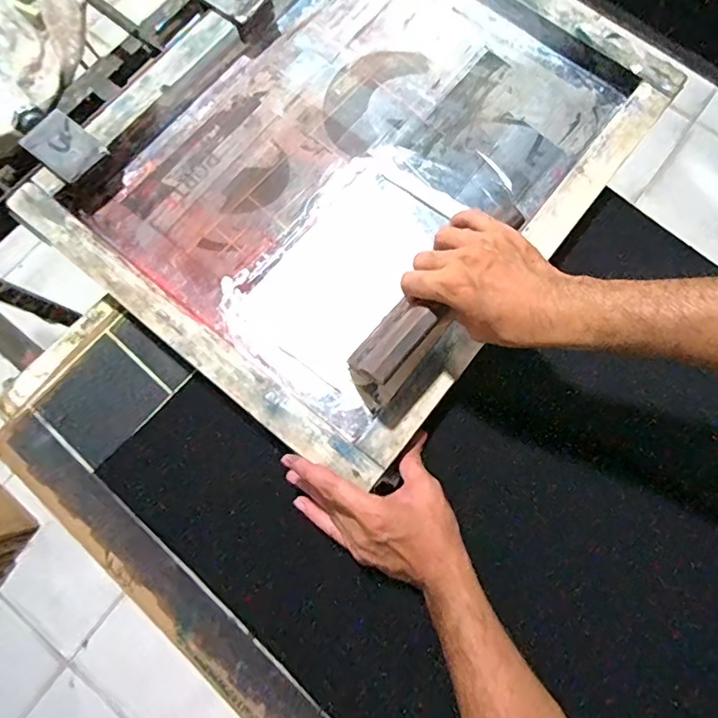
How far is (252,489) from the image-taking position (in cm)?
53.0

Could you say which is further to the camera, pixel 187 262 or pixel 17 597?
pixel 17 597

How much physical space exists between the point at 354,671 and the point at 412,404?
244mm

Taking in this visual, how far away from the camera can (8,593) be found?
1281mm

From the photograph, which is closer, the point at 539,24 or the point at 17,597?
the point at 539,24

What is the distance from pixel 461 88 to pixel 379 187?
0.16 m

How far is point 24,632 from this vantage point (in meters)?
1.27

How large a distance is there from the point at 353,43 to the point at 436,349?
389mm

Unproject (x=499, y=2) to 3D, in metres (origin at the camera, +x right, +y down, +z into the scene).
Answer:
(0.166, -0.423, 0.566)

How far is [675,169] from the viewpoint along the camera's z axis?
129.1cm

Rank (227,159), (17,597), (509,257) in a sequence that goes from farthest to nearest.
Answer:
(17,597), (227,159), (509,257)

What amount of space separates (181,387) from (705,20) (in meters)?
1.58

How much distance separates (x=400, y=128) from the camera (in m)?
0.56

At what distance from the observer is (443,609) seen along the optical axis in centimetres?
40.3

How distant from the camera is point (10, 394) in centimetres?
56.1

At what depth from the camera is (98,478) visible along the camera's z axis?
0.52 m

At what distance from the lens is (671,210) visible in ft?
4.27

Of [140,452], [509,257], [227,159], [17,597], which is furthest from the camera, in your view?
[17,597]

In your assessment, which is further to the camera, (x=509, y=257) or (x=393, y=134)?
(x=393, y=134)

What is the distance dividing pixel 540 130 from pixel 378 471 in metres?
0.42

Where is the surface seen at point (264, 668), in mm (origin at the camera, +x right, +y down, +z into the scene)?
(-80, 269, 482)

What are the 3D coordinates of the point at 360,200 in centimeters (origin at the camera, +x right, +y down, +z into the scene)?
(0.3, -17.5, 55.4)

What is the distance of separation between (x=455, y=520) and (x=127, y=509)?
12.09 inches
